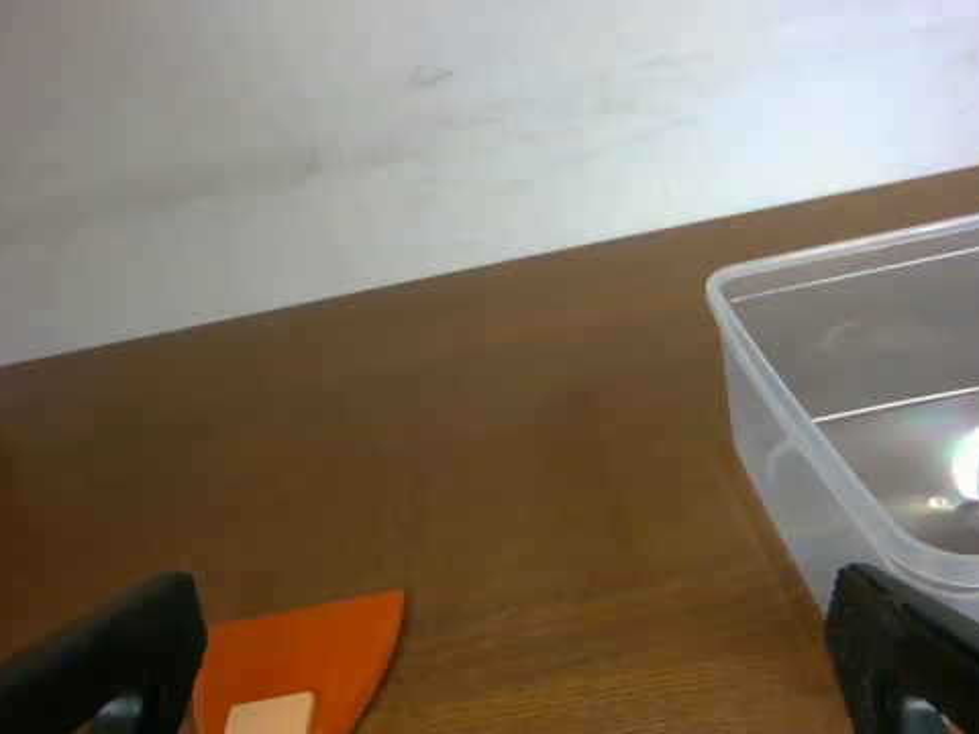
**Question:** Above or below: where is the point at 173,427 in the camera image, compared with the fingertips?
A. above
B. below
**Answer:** A

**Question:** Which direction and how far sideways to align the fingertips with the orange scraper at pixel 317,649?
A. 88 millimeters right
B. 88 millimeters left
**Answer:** B

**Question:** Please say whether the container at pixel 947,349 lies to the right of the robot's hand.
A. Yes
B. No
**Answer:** A

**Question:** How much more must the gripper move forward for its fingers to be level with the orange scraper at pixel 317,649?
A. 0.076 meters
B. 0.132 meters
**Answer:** B

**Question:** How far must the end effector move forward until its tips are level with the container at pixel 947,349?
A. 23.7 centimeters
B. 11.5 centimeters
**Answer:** A

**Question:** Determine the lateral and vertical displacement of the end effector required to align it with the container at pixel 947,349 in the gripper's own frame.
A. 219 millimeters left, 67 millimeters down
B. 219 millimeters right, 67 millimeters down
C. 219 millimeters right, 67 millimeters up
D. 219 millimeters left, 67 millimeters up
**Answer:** B

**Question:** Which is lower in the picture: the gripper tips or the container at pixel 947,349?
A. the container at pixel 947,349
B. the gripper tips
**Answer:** B

